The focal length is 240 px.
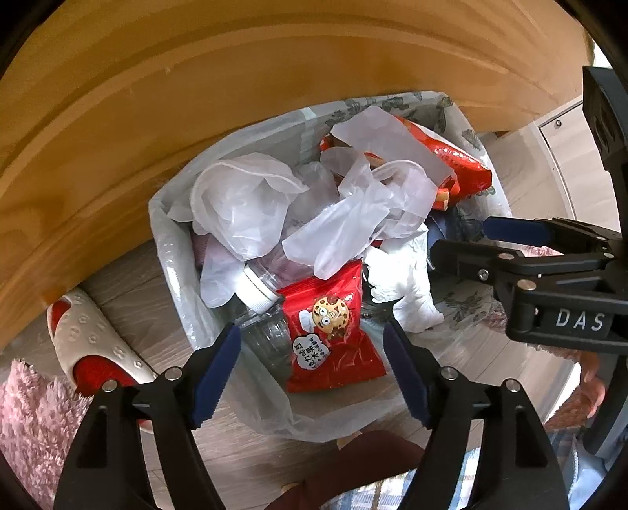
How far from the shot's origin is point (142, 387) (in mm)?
62

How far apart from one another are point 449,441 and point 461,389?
0.86 inches

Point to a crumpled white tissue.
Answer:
(404, 283)

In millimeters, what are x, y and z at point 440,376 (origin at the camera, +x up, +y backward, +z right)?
(-36, -65, 42)

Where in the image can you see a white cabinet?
(557,149)

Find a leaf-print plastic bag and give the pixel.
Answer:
[173, 251]

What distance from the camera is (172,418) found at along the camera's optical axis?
0.05 metres

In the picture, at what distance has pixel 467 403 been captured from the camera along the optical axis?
5.0 cm

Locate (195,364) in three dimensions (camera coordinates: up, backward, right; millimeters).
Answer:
(-37, -78, -44)

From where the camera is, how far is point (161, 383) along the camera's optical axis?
0.06 m

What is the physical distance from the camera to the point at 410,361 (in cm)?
7.8

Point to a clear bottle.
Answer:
(259, 290)

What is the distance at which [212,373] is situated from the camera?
0.08 meters

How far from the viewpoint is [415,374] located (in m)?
0.07

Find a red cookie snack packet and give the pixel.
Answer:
(330, 330)

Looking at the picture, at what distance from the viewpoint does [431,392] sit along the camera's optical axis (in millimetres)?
62

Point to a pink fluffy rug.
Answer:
(35, 424)
